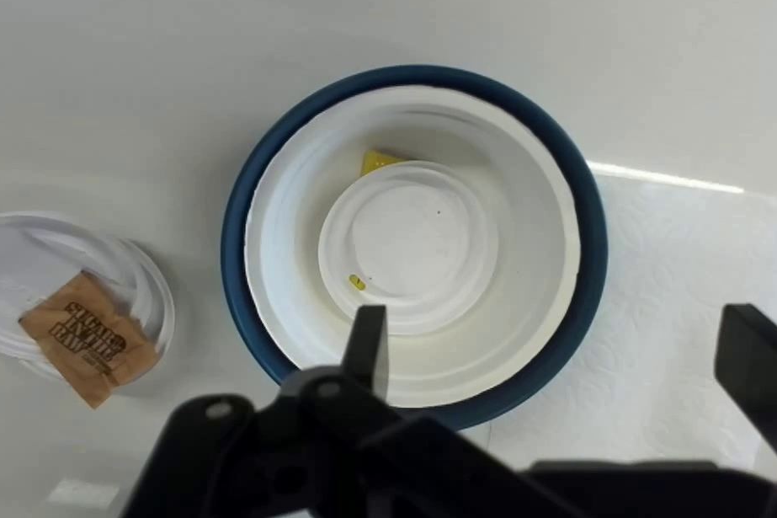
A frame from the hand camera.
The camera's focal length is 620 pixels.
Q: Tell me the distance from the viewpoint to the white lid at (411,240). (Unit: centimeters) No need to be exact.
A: 34 centimeters
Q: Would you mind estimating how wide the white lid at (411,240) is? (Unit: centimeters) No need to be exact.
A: 9 centimeters
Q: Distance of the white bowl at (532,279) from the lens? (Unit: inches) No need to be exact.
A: 12 inches
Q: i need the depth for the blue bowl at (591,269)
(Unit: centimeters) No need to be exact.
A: 30 centimeters
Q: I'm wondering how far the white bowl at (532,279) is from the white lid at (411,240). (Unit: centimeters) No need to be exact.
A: 7 centimeters
